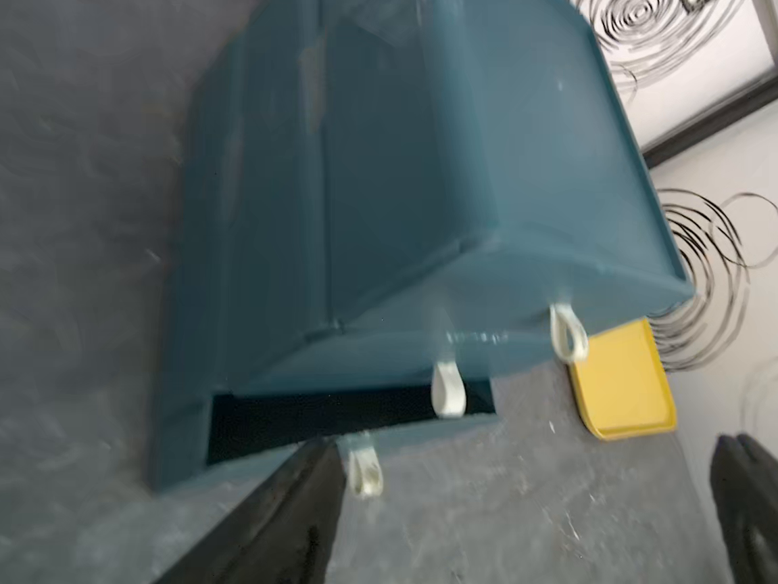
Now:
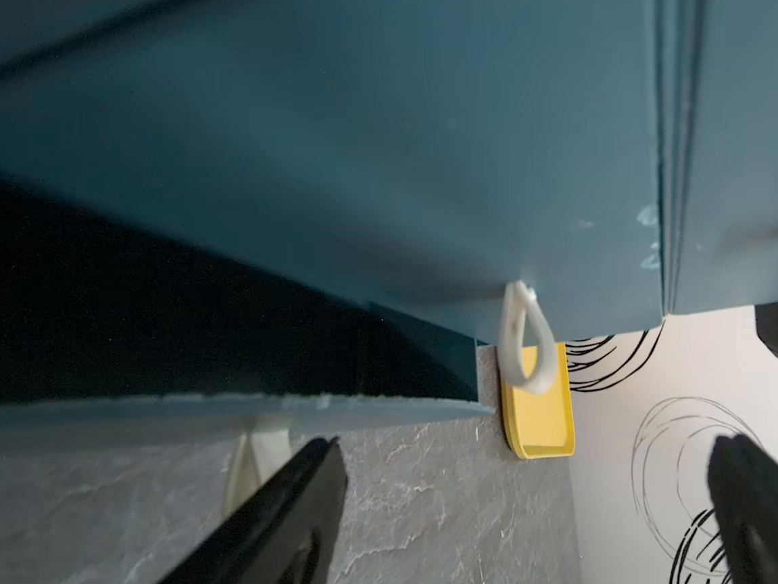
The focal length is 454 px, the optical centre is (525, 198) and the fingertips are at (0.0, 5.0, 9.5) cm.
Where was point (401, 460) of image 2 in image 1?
[480, 453]
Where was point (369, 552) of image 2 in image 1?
[463, 511]
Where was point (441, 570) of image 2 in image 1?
[529, 523]
